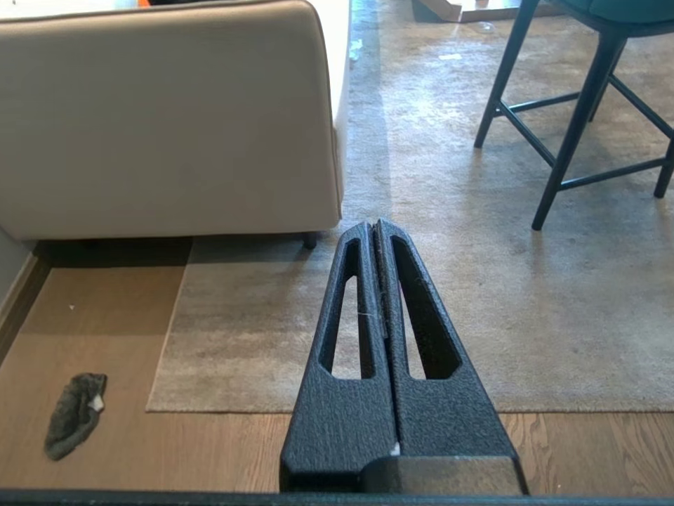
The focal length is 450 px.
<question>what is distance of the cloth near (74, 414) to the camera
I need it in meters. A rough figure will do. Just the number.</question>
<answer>0.99</answer>
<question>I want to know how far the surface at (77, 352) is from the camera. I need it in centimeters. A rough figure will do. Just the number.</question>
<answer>110</answer>
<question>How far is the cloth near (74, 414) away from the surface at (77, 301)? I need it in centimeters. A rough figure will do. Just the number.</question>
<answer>33</answer>
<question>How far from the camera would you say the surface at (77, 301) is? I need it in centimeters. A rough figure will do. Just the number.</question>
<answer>120</answer>
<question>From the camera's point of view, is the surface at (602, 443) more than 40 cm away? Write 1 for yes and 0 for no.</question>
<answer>1</answer>
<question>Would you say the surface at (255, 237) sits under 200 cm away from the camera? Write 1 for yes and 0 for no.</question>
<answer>1</answer>
